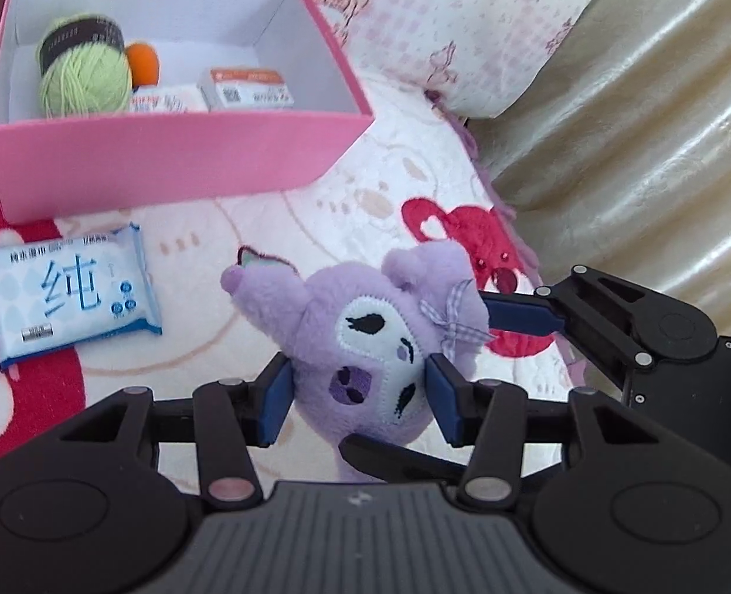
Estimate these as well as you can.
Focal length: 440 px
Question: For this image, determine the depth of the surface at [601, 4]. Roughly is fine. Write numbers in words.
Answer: sixty-three centimetres

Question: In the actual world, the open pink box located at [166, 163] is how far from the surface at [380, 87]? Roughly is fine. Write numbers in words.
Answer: thirty-eight centimetres

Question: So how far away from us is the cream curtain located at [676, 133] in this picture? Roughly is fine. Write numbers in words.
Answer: sixty centimetres

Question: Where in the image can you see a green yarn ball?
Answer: [84, 81]

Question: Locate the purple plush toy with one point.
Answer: [365, 339]

